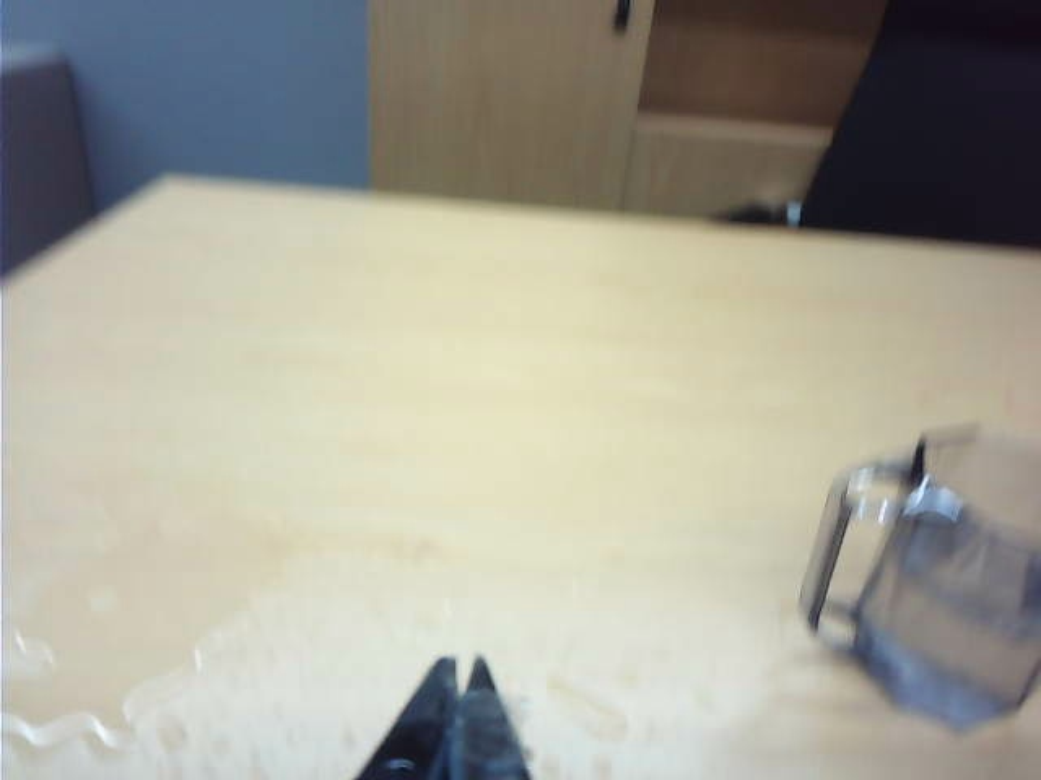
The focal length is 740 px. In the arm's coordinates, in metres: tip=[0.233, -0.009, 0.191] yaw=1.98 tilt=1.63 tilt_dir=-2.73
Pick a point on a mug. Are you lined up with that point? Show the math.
Mug: pixel (936, 587)
Spot straight below the gripper: below the image
Offset right in the image ≈ 0.166 m
Offset up in the image ≈ 0.148 m
Image right, in the arm's axes = (cos(yaw), sin(yaw)) = (cos(1.98), sin(1.98)) = (-0.398, 0.917)
Image up, in the arm's axes = (-sin(yaw), cos(yaw)) = (-0.917, -0.398)
Move = offset right * image right + offset up * image up = 0.166 * (-0.398, 0.917) + 0.148 * (-0.917, -0.398) = (-0.202, 0.093) m
Target = tip + move = (0.233, -0.009) + (-0.202, 0.093) = (0.031, 0.084) m
Length of the move = sqrt((-0.202)^2 + 0.093^2) = 0.222 m
Lined up (within 0.02 m)? 0.222 >= 0.02, so no
